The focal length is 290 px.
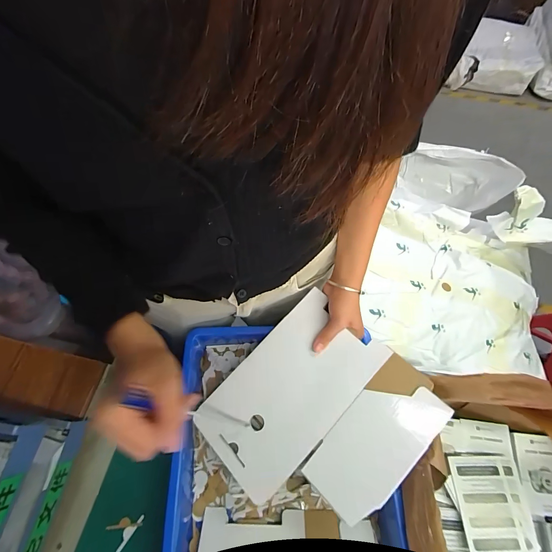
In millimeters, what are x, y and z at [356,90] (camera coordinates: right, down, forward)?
(39, -91, 144)

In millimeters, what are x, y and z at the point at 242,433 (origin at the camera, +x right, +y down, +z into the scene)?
(-44, 206, 386)

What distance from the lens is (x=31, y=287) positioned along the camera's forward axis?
82.4 cm

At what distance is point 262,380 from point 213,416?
0.08m

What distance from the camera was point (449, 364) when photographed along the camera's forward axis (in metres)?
0.56

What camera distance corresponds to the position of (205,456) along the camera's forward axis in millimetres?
431

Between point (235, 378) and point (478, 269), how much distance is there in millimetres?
559

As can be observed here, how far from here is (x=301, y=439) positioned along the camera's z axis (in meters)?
0.37

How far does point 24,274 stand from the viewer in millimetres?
774

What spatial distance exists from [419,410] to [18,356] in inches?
24.33

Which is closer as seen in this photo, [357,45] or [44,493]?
[357,45]

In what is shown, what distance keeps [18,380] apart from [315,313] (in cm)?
48.4

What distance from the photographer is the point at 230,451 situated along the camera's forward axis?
38.1 centimetres

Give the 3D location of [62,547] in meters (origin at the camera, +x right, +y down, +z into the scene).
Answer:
(-0.291, 0.371, 0.402)

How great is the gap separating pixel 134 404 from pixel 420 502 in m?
0.34

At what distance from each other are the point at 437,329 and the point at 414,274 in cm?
11.9

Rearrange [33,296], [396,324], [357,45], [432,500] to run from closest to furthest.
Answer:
[357,45] → [432,500] → [396,324] → [33,296]

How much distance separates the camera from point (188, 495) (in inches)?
16.37

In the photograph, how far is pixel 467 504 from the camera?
36.9 cm

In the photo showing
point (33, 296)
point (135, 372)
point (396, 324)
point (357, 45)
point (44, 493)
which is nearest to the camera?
point (357, 45)

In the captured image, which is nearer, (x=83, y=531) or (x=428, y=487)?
(x=428, y=487)

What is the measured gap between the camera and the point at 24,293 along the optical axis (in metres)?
0.81
